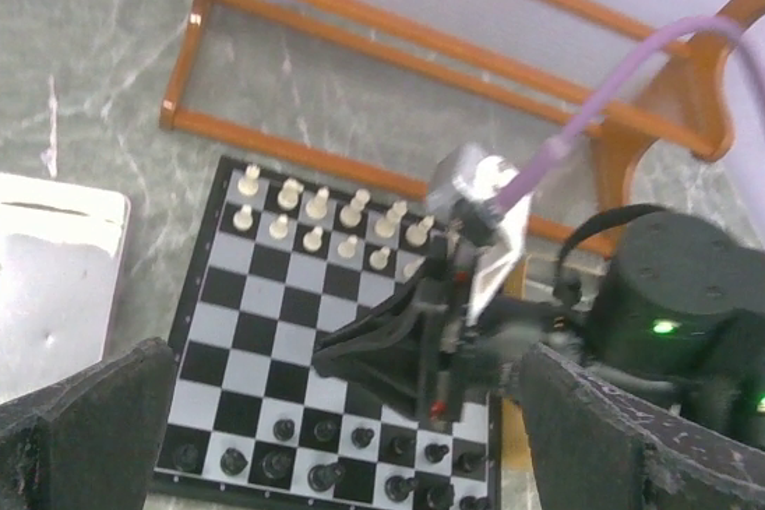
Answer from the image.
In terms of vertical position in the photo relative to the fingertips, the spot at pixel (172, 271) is further up.
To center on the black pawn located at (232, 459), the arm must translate left.
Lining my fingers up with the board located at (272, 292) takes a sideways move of 2.9in to the left.
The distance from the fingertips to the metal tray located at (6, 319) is 14.8in.
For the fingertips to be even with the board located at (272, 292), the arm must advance 8.6in.
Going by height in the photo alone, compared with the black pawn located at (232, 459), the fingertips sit higher.
